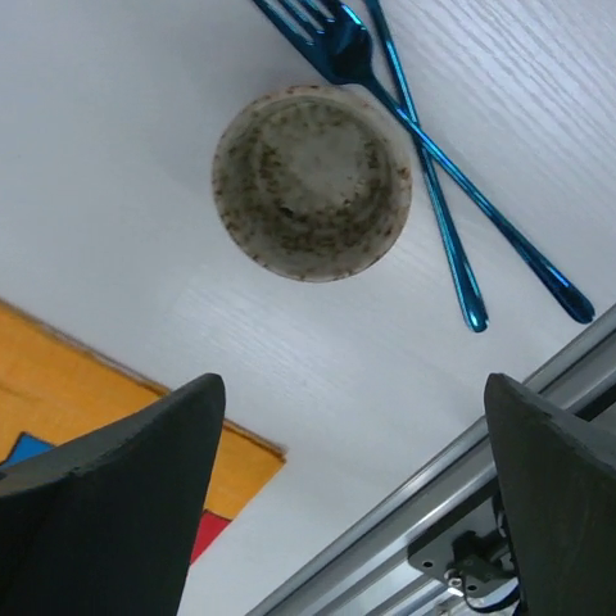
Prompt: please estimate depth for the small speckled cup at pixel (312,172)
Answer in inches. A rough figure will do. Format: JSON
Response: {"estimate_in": 8}

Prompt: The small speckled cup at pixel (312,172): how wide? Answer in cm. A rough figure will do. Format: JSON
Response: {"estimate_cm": 7}

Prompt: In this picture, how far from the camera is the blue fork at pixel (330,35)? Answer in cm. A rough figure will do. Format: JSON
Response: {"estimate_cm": 19}

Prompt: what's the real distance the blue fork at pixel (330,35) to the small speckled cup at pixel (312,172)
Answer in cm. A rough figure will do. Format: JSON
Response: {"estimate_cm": 5}

